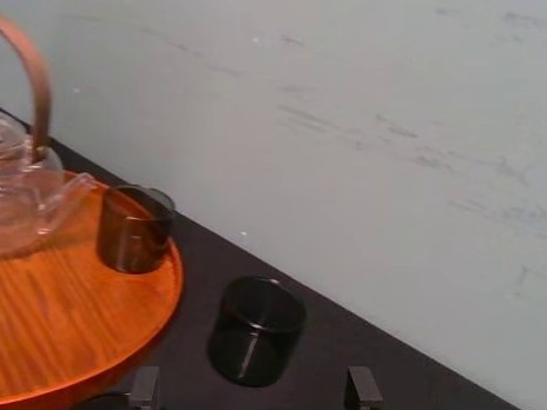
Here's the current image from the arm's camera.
As far as I can tell, the spot at (x=263, y=207) is 52 cm from the camera.
The 3D distance between the spot at (x=196, y=305) and the spot at (x=204, y=18) comes to 30 cm.
Between the spot at (x=204, y=18) and the spot at (x=449, y=169), the one lying at greater depth is the spot at (x=204, y=18).
